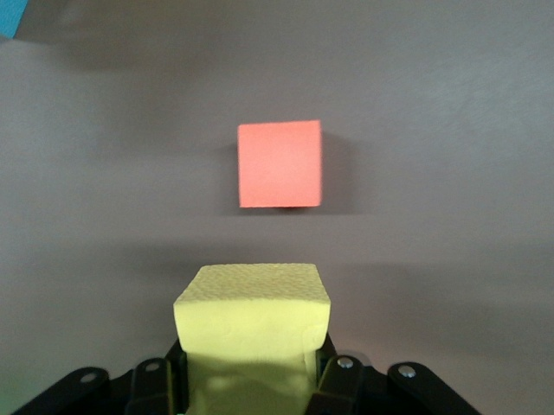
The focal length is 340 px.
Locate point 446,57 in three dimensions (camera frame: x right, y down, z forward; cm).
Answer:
(13.9, -12.6, 27.5)

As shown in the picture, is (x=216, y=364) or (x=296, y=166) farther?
(x=296, y=166)

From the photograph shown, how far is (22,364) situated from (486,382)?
47.9 centimetres

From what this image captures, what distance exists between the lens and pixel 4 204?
356mm

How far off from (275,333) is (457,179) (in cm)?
23.4

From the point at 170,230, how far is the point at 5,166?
196 millimetres

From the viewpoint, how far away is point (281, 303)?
119 millimetres

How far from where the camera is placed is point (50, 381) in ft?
1.210

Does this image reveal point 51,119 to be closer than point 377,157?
No

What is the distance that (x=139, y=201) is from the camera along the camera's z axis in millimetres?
330

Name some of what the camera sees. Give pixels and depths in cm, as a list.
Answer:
- yellow cube (254, 316): 11.9 cm
- lone orange cube (280, 164): 24.6 cm

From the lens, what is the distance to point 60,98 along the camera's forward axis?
33.4cm

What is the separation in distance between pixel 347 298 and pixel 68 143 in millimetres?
315

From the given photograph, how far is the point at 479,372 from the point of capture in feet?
0.969

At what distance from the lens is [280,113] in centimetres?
30.1

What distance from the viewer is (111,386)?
10.9 cm

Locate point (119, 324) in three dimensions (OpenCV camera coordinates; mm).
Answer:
(-166, 121, 348)

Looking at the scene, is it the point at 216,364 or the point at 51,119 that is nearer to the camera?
the point at 216,364
